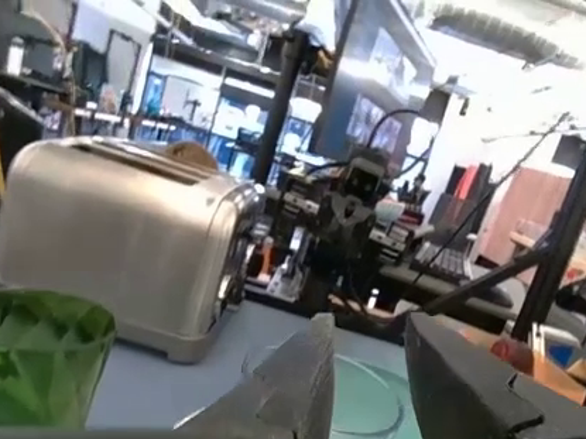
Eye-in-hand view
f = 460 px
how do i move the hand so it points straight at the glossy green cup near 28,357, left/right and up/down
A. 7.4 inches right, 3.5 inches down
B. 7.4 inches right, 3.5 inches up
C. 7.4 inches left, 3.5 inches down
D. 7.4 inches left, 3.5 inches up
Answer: C. 7.4 inches left, 3.5 inches down
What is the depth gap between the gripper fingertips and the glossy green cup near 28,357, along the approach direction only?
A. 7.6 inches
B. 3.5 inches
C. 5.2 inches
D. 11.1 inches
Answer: C. 5.2 inches
